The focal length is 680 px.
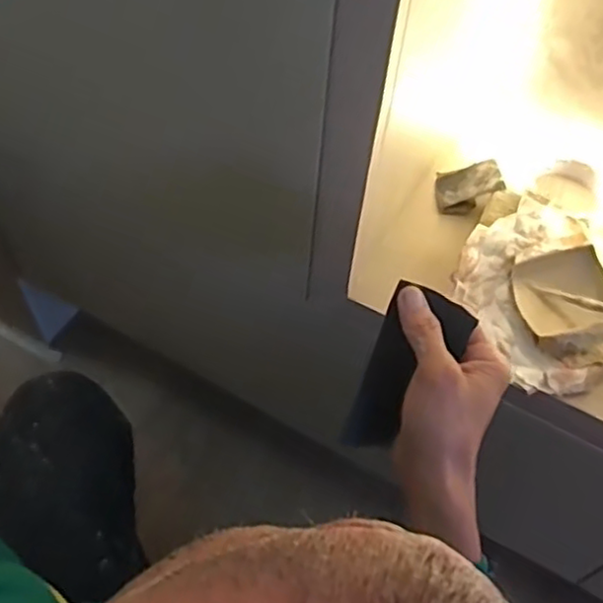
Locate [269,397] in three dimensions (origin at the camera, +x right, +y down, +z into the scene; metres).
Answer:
(-0.046, 0.139, 0.985)

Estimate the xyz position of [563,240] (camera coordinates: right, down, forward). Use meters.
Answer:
(0.239, -0.056, 0.623)

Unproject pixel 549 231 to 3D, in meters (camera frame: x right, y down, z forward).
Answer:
(0.232, -0.065, 0.638)

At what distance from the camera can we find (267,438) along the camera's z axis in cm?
107.4

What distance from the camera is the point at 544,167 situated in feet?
2.498

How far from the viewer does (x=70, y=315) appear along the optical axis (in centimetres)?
119.9

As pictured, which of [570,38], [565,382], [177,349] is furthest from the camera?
[177,349]

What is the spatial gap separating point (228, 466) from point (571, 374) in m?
0.623

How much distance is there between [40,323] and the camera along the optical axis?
116.7 cm

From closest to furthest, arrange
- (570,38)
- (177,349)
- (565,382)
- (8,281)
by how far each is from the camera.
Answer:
1. (565,382)
2. (570,38)
3. (177,349)
4. (8,281)

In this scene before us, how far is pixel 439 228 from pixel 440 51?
189 millimetres

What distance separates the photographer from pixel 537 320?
611 mm

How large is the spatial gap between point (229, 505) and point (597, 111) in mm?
754

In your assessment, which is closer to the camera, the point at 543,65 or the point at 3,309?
the point at 543,65

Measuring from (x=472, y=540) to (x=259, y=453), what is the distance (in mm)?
683

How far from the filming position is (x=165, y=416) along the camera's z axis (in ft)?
3.852

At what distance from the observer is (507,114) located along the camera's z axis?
748mm

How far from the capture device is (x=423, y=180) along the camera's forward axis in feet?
2.388

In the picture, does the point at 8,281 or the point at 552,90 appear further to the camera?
the point at 8,281

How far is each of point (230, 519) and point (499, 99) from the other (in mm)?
722

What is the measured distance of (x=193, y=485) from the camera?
105.8cm

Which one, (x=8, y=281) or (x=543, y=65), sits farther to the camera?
(x=8, y=281)

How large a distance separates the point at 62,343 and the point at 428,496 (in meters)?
0.921
